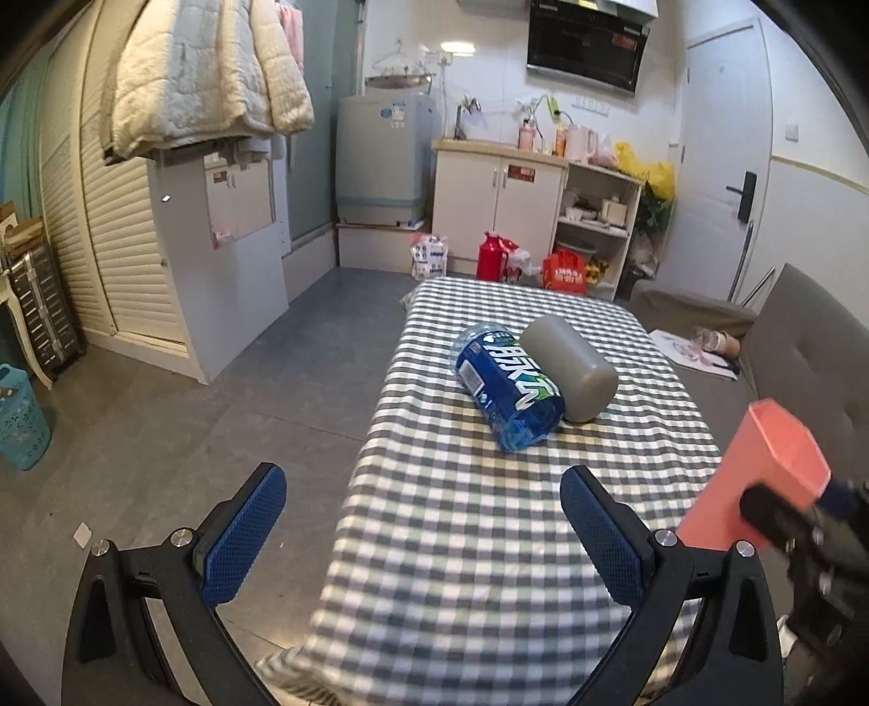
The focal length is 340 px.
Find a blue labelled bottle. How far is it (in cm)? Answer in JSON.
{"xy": [520, 403], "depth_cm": 24.5}
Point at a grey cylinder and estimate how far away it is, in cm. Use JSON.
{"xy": [586, 378], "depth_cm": 27.8}
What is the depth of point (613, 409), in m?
0.33
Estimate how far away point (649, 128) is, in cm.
137.4
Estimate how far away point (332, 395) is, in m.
1.08
